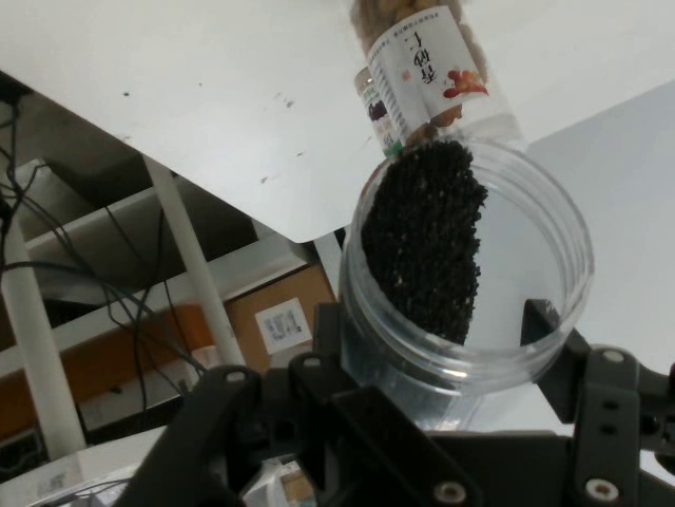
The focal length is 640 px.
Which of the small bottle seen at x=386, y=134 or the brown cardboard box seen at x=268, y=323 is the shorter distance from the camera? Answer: The small bottle.
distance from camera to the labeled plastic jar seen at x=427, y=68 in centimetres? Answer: 34.9 cm.
